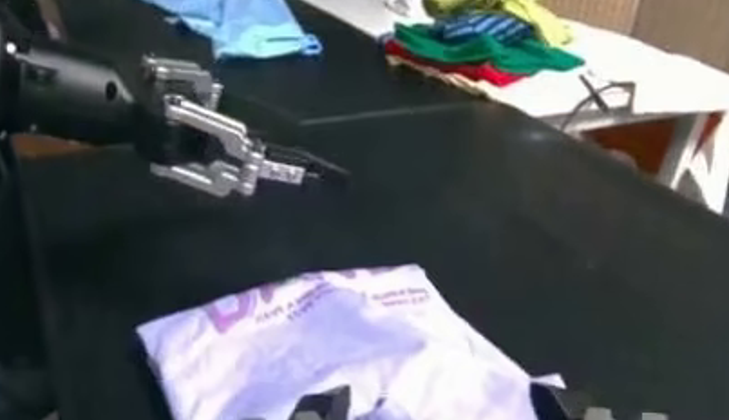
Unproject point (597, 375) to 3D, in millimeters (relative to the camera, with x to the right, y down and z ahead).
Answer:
(150, 106, 364)

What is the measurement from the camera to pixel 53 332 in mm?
378

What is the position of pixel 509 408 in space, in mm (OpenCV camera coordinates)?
(73, 100, 288)

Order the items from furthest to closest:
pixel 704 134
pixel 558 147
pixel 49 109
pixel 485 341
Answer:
1. pixel 704 134
2. pixel 558 147
3. pixel 485 341
4. pixel 49 109

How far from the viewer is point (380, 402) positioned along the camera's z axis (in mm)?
270

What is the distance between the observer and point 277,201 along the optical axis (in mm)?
544

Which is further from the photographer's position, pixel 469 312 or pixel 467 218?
pixel 467 218

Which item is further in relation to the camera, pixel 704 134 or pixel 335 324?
pixel 704 134

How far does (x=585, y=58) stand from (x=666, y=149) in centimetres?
28.6

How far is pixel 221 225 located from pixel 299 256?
78 mm

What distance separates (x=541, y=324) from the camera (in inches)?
16.03

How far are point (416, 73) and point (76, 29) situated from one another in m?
0.54

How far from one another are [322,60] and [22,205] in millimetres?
540

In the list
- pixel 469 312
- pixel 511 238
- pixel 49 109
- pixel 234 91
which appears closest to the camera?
pixel 49 109

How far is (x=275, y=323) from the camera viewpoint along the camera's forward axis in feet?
1.09

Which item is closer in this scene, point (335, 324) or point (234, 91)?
point (335, 324)

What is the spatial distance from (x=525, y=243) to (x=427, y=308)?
7.05 inches

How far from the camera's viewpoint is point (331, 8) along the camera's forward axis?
1334 millimetres

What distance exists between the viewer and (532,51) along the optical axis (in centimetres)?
96.7

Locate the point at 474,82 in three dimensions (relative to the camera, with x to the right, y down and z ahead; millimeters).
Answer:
(160, -182, 862)

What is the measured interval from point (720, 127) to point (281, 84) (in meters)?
0.86

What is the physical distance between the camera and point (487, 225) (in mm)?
527

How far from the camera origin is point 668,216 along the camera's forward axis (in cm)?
56.0
